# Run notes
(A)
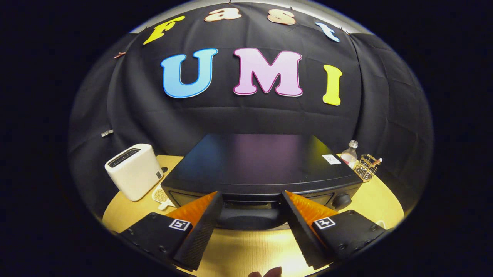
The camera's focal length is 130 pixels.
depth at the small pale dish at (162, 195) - 0.30 meters.
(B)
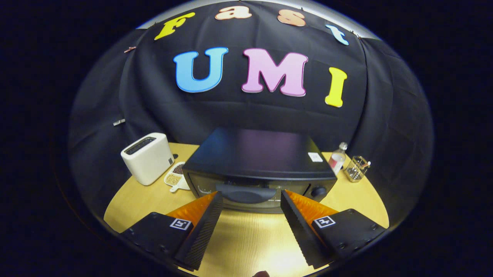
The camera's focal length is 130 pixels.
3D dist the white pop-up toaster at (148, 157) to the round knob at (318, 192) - 0.51 meters.
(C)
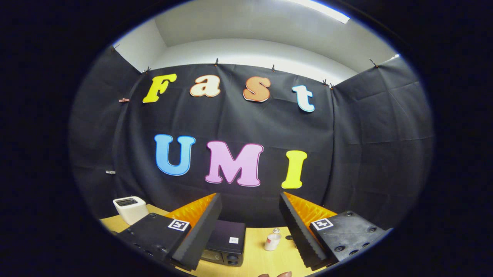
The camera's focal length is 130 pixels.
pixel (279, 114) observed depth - 0.91 meters.
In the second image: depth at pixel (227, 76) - 0.63 meters.
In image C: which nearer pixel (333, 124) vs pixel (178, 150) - Pixel (178, 150).
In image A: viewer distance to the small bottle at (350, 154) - 0.32 meters.
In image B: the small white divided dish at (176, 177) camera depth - 0.39 meters.
